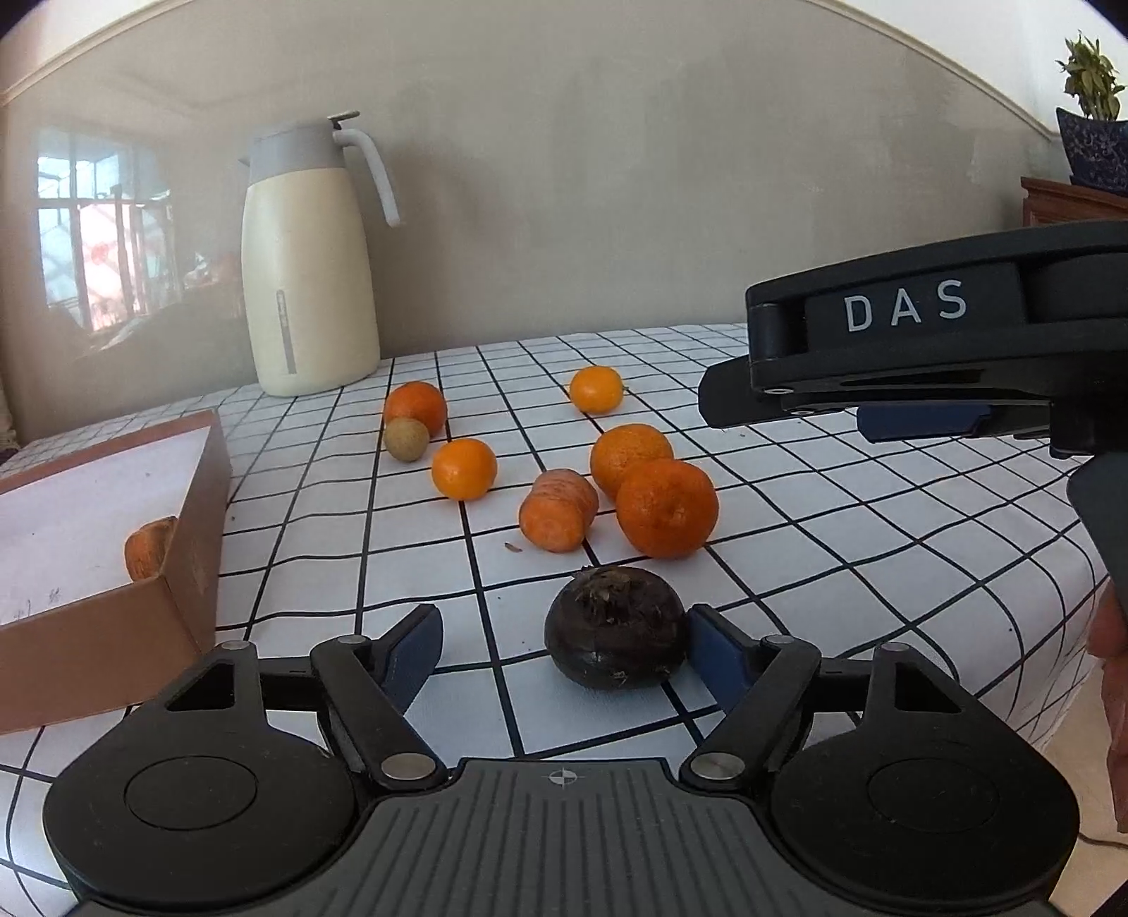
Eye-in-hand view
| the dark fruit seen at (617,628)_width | 3.8 cm |
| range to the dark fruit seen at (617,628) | 12.8 cm |
